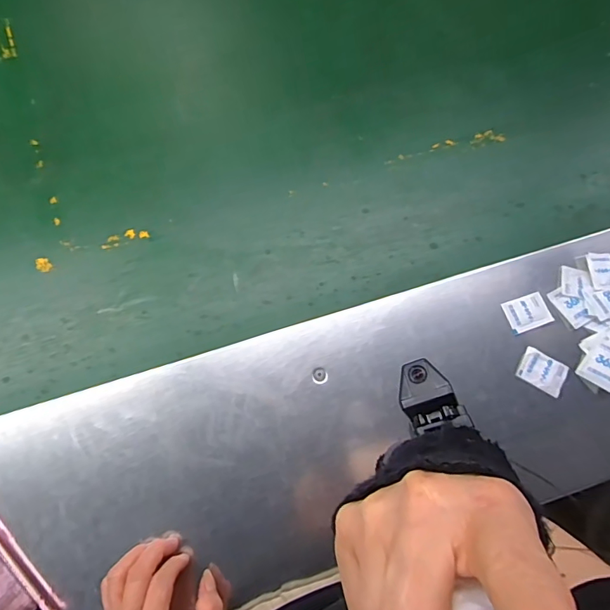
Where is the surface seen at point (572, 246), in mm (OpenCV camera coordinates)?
(297, -65, 504)

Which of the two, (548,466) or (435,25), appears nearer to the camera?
(548,466)

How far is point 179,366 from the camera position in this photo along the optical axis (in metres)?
0.463

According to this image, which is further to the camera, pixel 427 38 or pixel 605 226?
pixel 427 38

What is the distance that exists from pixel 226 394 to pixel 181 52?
18.31 inches

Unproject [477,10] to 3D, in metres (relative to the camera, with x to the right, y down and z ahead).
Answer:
(0.236, -0.402, 0.621)

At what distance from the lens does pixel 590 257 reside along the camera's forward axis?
0.497m

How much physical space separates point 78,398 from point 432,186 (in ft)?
1.513

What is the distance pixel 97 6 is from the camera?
0.618 metres

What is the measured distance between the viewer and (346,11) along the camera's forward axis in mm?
627

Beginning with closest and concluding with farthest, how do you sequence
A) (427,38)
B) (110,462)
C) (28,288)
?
(110,462) → (28,288) → (427,38)

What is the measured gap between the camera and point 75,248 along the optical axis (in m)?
0.522

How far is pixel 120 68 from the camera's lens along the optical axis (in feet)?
1.964

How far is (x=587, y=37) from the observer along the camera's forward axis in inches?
24.58

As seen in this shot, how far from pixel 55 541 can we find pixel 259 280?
1.041 feet

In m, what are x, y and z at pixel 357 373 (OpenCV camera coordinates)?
(0.053, 0.069, 0.461)

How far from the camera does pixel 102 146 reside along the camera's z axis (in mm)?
568

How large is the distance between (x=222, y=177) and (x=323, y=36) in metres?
0.249

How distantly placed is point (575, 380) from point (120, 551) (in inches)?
18.42

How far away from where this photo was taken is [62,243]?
52.4 centimetres

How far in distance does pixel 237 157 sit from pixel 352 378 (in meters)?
0.312

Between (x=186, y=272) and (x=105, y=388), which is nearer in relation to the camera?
(x=105, y=388)

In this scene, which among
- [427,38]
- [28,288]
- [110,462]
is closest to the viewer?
[110,462]
